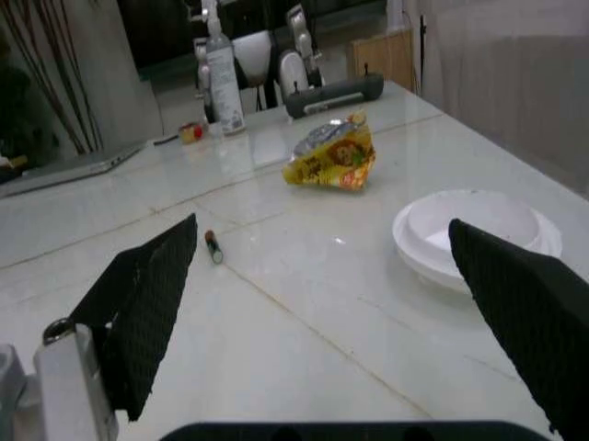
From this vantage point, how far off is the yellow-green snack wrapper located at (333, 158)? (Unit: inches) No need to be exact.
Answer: ~14 in
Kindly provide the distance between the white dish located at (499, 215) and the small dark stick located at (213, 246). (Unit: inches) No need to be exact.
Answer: ~9 in
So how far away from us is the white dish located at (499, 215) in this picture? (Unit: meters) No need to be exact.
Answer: ~0.21 m
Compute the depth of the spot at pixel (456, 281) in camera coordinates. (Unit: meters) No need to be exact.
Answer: ~0.17 m
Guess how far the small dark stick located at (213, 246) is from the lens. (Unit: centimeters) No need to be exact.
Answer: ~28 cm
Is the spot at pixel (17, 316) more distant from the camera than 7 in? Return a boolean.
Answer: True
